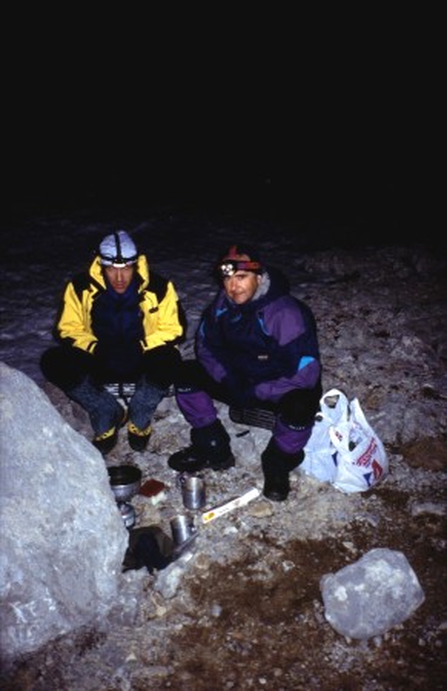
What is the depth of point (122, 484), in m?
4.090
